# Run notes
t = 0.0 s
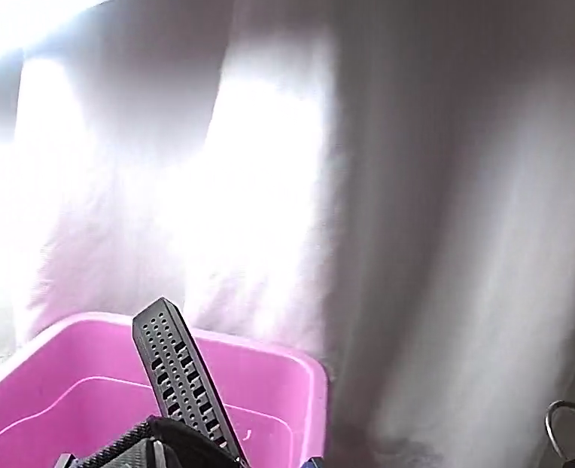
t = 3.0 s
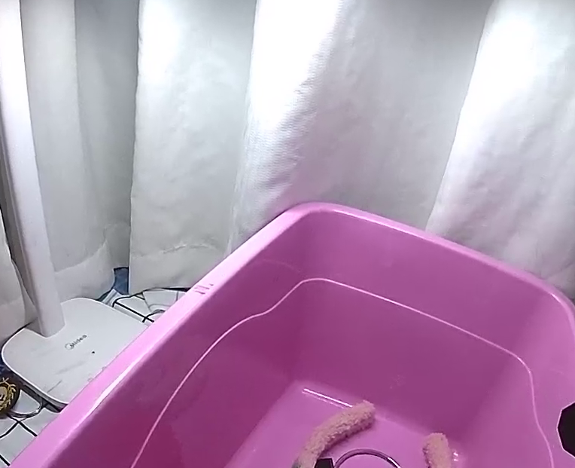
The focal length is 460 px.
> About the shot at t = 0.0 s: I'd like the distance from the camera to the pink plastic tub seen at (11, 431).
294 millimetres
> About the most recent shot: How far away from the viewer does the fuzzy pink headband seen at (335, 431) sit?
375 millimetres
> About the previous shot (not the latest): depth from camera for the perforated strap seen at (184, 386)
144 millimetres
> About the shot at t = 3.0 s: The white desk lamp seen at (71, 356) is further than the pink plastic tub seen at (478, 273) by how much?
67 millimetres
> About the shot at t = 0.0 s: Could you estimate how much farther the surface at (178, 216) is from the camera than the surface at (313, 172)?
104 millimetres
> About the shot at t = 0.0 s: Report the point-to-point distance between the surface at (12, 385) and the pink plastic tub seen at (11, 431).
39 millimetres
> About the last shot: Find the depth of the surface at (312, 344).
424 millimetres
